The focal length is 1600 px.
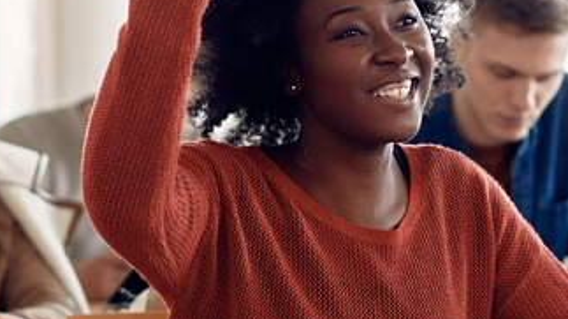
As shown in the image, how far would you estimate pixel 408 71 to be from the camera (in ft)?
6.61

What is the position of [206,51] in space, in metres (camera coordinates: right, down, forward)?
(-0.11, -0.15, 2.20)

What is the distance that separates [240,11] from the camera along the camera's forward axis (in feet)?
7.05

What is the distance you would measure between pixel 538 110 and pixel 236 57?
4.48 feet

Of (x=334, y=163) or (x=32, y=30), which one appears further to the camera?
(x=32, y=30)

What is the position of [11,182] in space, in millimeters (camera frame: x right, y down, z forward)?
(-597, 50, 3559)

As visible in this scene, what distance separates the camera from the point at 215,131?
2.28 metres

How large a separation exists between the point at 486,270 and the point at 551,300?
0.10 m

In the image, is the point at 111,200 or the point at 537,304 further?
the point at 537,304

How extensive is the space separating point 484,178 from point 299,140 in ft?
0.93

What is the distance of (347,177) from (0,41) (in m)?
9.11

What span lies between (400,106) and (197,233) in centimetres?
31

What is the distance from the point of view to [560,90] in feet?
12.1

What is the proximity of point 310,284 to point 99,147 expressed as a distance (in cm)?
37

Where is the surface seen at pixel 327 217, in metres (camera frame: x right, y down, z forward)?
(0.06, 0.07, 2.05)

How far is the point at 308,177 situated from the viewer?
6.91ft

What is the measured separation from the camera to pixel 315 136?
212cm

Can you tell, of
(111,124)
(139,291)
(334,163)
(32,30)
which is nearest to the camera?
(111,124)

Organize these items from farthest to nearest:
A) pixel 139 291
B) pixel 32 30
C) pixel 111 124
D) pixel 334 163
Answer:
pixel 32 30
pixel 139 291
pixel 334 163
pixel 111 124

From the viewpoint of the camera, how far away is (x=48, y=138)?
459cm

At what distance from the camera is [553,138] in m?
3.60

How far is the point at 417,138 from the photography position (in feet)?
11.3
